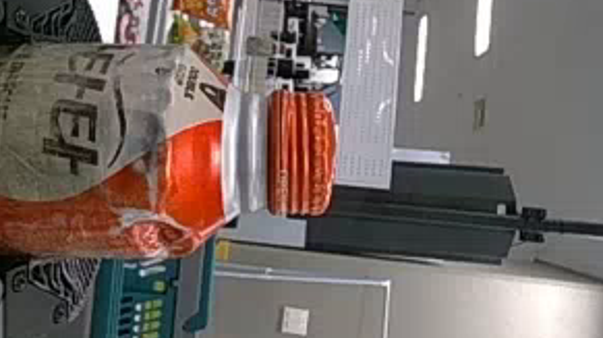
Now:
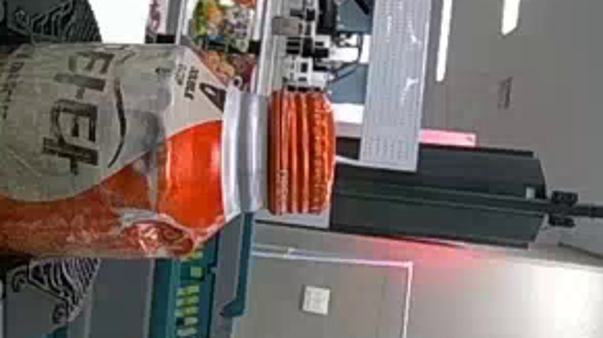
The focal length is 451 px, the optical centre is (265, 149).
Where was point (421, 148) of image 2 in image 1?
[395, 166]
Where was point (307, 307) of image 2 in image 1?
[286, 329]
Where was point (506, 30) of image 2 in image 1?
[479, 52]
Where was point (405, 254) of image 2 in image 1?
[382, 272]
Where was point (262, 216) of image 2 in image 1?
[240, 236]
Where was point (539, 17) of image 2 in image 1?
[509, 40]
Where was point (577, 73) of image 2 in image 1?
[546, 93]
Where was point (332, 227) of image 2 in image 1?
[308, 246]
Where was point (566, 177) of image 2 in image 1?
[539, 194]
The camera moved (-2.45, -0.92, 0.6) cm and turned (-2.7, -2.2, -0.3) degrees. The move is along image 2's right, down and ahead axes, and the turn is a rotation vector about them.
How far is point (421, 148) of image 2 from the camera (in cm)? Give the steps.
Same point in image 1: (395, 166)
Lens distortion: small
Without the rotation = (395, 166) rotated by (2.7, 2.2, 0.3) degrees = (414, 146)
Parallax in x = 414 - 421 = -7 px, too small to triangulate
Depth: about 161.0 cm
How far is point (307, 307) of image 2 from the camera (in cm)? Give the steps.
Same point in image 1: (286, 329)
Lens distortion: small
Without the rotation = (286, 329) rotated by (2.7, 2.2, 0.3) degrees = (302, 305)
Parallax in x = 302 - 307 = -5 px, too small to triangulate
Depth: about 226.8 cm
